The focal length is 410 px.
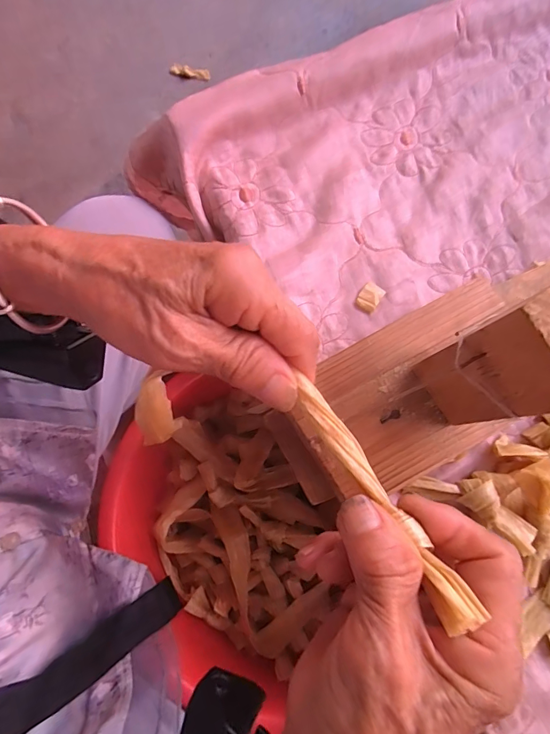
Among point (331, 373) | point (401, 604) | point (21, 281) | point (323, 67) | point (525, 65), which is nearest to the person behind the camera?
point (401, 604)

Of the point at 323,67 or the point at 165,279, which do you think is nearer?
the point at 165,279

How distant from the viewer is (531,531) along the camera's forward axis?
0.24m

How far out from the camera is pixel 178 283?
5.86 inches

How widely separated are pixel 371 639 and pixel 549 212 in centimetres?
33.2

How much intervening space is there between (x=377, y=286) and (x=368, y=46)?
19.4 centimetres

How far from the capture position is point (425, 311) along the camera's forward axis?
0.837 feet

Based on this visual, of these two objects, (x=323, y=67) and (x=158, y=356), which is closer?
(x=158, y=356)

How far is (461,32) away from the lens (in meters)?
0.33

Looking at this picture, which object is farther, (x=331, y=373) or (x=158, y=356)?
(x=331, y=373)

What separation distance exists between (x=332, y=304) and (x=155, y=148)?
0.680ft

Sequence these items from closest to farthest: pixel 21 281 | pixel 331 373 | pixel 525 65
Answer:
pixel 21 281, pixel 331 373, pixel 525 65

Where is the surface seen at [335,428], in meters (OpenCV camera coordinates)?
(0.025, 0.026, 0.171)

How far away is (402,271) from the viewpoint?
0.30 meters

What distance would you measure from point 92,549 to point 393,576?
256 millimetres

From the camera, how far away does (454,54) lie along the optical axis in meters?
0.34

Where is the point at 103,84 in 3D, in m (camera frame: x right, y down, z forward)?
(-0.356, -0.587, 0.843)

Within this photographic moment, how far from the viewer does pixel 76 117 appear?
0.74 m

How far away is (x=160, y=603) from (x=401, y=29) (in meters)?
0.52

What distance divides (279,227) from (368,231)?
0.225ft

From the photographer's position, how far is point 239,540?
388 millimetres

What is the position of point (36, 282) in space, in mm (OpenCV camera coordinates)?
(-94, -33, 160)

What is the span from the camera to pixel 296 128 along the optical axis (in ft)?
1.07
